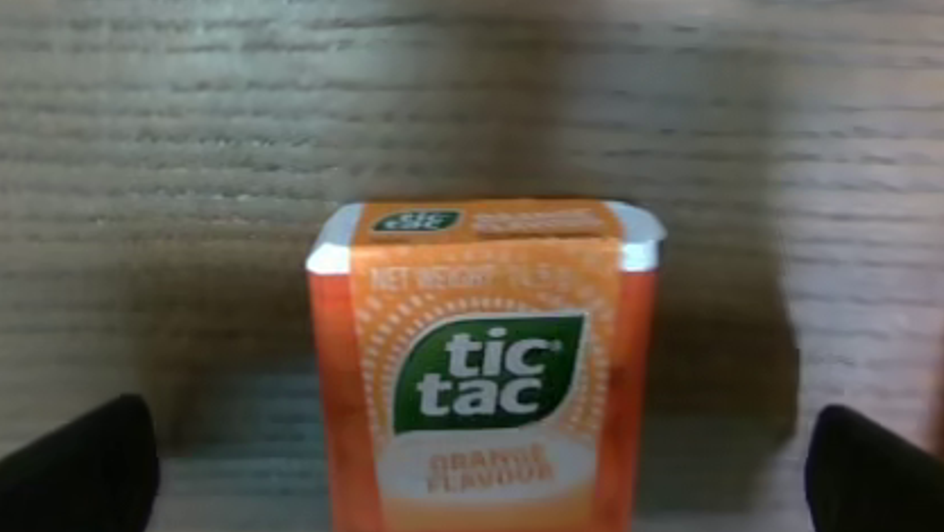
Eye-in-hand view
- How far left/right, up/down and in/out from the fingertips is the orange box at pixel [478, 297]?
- right by 0.1 cm, up by 2.8 cm, back by 0.4 cm
